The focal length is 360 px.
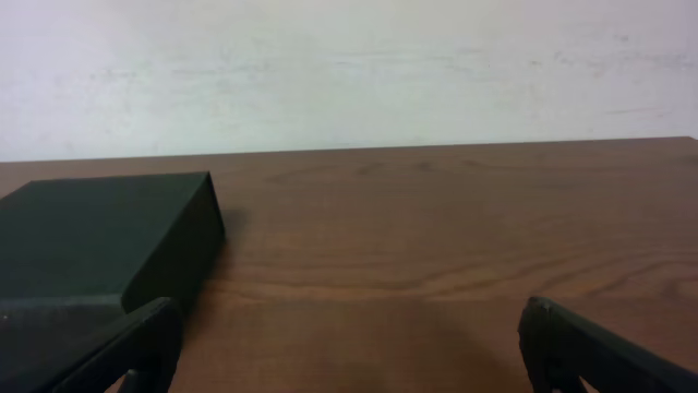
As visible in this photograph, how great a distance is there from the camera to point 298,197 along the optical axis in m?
0.499

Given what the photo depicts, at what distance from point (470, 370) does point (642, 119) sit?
583 mm

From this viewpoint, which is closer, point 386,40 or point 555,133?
point 386,40

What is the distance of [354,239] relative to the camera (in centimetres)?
40.5

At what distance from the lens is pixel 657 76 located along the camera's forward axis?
1.816 feet

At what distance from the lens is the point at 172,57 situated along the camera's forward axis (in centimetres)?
57.6

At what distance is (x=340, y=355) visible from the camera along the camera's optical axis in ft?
0.909

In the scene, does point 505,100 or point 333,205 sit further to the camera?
point 505,100

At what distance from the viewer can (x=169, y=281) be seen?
0.292 m

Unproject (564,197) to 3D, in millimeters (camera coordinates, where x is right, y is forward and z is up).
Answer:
(285, 457, -3)

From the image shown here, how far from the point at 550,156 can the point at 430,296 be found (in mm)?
378

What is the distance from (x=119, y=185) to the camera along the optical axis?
37.0 centimetres

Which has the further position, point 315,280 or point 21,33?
point 21,33

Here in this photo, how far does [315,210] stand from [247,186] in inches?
5.35

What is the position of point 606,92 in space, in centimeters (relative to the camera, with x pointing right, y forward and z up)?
(42.4, 56.9, 16.7)

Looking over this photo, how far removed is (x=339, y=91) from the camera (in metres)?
0.591

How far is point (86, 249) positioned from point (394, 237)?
11.40 inches

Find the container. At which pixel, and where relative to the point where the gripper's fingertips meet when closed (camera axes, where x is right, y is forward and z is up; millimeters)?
(98, 236), offset (-206, 198, 0)
